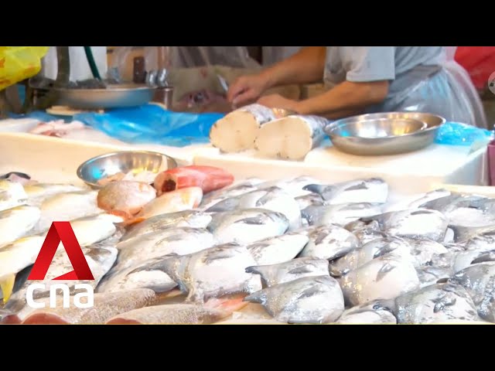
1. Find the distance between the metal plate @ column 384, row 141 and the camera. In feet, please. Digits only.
8.6
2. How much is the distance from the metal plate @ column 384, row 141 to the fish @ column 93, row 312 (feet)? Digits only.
3.6
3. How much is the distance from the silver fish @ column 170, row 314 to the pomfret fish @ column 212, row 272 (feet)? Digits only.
0.5
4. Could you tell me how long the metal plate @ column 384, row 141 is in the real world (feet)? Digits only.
1.0
